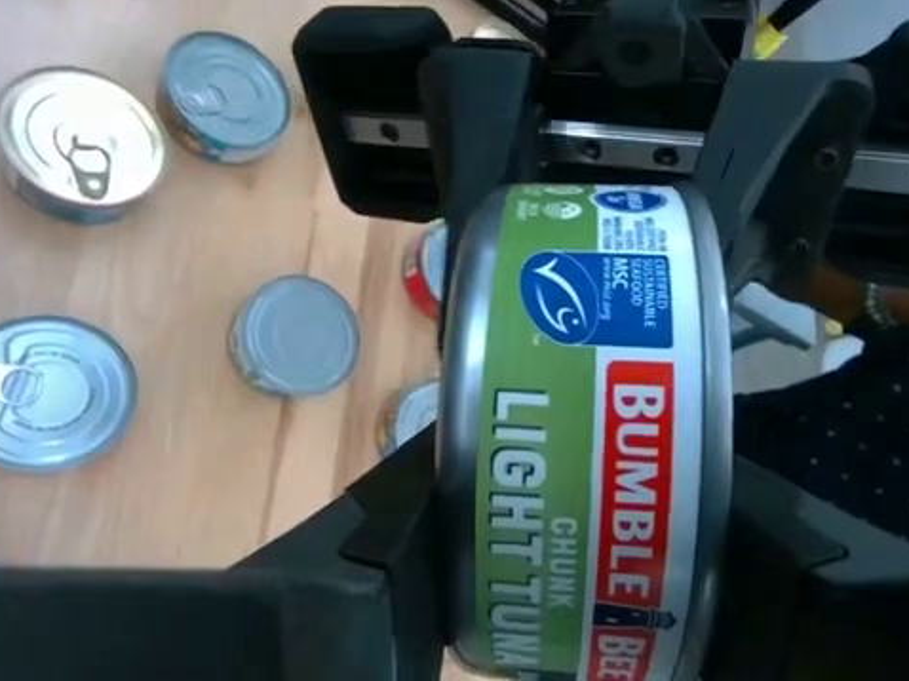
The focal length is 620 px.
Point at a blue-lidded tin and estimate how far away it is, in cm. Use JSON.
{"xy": [221, 97], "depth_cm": 42.6}
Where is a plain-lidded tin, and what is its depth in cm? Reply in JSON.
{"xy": [586, 432], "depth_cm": 7.1}
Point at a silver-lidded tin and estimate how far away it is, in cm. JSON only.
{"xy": [40, 383], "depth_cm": 33.0}
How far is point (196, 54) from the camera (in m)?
0.418
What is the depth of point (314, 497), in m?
0.443
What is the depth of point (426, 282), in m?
0.509
